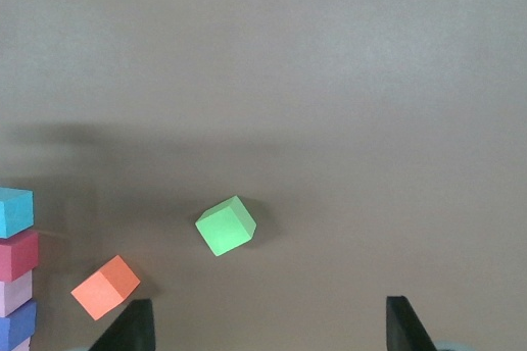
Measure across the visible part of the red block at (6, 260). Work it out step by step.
True size ~ 6.6 cm
Endpoints: (2, 239), (10, 281)
Size in the image = sqrt((10 - 2)**2 + (281 - 239)**2) = 43 px
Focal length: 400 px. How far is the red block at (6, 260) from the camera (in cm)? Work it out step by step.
Distance from the camera = focal length * true size / size in the image = 400 * 6.6 / 43 = 61.4 cm
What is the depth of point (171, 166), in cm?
61.8
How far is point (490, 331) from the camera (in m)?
0.647
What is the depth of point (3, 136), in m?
0.620
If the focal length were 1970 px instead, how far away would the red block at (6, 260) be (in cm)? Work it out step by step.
Distance from the camera = focal length * true size / size in the image = 1970 * 6.6 / 43 = 302.4 cm
